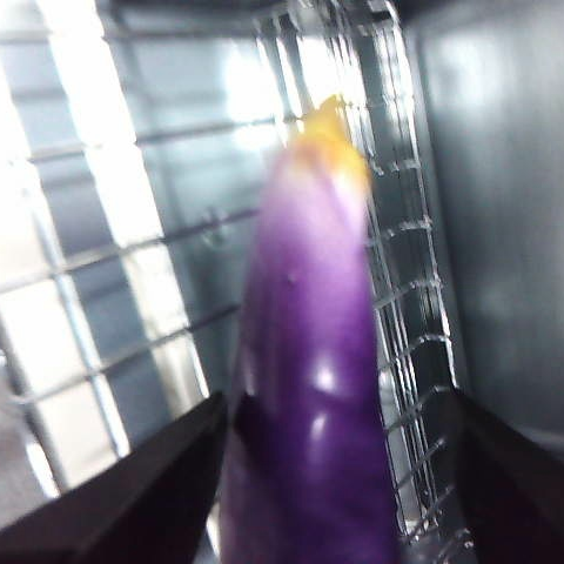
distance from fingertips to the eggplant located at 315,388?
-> 14mm
